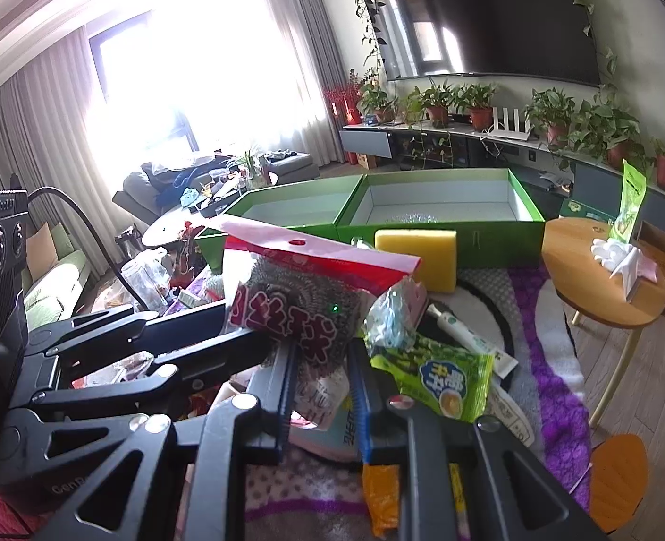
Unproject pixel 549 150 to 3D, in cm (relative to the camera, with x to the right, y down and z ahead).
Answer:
(102.8, -56.1, 99.3)

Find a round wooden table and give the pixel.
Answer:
(603, 296)

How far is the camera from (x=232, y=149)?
2.481 m

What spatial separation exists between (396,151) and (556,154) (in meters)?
1.308

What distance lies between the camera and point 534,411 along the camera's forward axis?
18.0 cm

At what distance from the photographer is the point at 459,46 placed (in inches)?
48.91

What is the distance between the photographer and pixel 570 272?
43.1cm

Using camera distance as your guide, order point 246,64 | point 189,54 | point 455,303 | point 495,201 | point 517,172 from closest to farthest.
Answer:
point 455,303 < point 495,201 < point 517,172 < point 189,54 < point 246,64

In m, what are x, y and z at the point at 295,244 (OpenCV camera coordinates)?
(-0.016, -0.011, 0.122)

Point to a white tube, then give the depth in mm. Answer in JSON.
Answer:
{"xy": [470, 338], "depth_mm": 248}

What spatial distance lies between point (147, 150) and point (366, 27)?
2189mm

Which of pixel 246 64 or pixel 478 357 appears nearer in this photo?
pixel 478 357

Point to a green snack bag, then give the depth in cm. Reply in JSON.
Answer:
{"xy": [441, 382], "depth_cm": 18.2}

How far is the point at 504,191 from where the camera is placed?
1.483ft

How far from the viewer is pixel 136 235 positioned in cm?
209.1

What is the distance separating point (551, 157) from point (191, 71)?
2.895 metres

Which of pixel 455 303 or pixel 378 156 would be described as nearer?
pixel 455 303

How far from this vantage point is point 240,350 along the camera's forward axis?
11.1cm

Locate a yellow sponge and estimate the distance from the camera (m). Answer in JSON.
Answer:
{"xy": [437, 261], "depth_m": 0.308}

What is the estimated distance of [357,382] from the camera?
8.9 centimetres

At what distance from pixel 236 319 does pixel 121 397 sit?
0.065m
